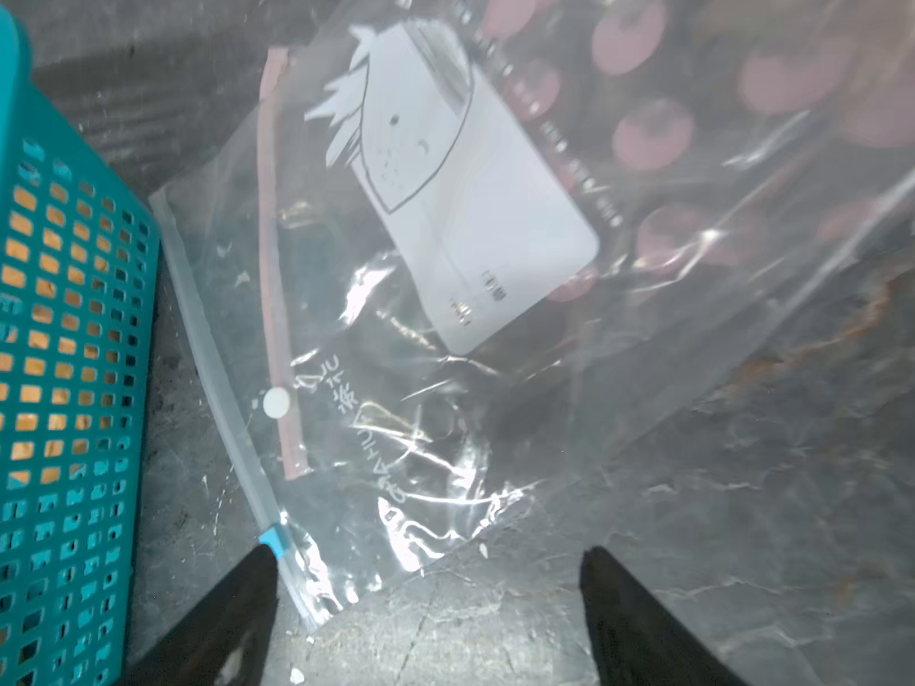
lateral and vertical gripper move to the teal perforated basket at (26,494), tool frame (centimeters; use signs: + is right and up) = (-16.6, -3.2)
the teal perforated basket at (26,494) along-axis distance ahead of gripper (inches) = 1.9
